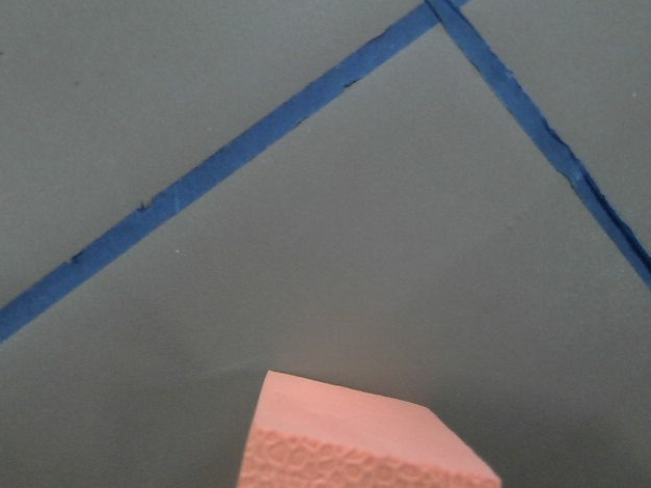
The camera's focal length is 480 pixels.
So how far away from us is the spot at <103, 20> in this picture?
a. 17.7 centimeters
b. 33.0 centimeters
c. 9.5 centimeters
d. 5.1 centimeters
a
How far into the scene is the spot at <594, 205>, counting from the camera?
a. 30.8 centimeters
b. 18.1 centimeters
b
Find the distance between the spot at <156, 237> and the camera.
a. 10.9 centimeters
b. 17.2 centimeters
b
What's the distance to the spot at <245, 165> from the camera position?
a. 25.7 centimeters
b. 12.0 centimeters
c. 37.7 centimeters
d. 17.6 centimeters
d
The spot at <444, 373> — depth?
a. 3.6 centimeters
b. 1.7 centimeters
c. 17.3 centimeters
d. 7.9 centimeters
c
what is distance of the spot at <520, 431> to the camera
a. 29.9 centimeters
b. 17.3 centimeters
b
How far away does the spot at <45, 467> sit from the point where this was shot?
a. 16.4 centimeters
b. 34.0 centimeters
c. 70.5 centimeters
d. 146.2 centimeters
a
